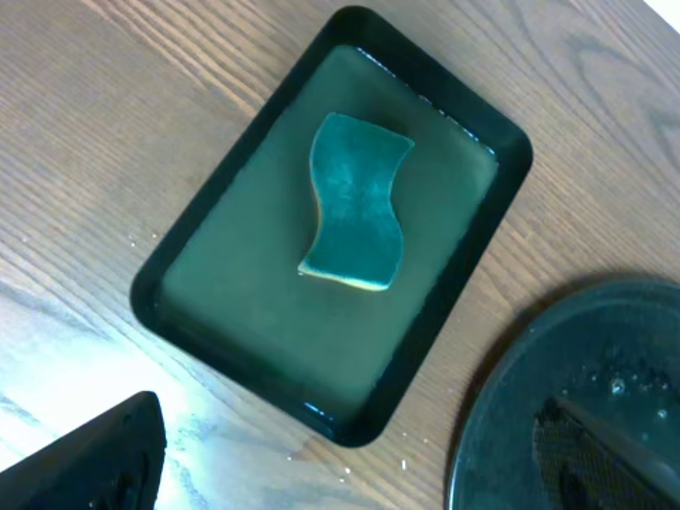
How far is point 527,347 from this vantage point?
36.8 centimetres

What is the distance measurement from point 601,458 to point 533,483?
13.68 inches

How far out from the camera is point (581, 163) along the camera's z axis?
410 mm

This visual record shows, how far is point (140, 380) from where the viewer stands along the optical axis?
0.31m

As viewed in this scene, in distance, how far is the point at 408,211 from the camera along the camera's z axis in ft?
1.19

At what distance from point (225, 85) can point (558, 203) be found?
0.967 feet

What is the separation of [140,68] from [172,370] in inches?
8.41

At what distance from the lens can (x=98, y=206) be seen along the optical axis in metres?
0.31

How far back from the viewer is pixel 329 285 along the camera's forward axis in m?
0.34

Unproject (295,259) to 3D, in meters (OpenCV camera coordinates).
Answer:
(-0.032, 0.004, 0.337)

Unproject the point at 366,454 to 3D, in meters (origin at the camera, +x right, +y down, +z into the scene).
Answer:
(0.020, 0.147, 0.339)

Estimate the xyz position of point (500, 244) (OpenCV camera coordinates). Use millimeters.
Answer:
(135, -9, 383)

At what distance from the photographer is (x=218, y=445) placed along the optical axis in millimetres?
317

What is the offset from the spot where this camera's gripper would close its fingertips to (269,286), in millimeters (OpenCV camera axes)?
(-51, -11, 236)

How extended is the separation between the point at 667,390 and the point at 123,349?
1.485 ft

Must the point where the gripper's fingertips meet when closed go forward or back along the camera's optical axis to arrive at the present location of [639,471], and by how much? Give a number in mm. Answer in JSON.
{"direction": "back", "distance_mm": 31}

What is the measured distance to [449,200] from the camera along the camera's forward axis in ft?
1.22

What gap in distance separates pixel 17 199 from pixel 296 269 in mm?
189

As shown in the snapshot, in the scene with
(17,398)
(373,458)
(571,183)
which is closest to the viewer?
(17,398)

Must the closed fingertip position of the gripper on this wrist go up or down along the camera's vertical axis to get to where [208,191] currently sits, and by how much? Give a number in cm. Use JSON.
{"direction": "up", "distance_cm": 7.5}

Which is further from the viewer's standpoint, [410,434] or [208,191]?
[410,434]

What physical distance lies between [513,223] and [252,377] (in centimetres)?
24.6

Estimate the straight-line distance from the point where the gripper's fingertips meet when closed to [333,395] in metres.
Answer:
0.25

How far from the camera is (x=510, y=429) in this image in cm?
36.2

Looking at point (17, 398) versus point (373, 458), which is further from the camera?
point (373, 458)

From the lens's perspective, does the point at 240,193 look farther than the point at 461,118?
No

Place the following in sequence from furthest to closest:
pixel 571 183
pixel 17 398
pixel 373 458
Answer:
pixel 571 183
pixel 373 458
pixel 17 398
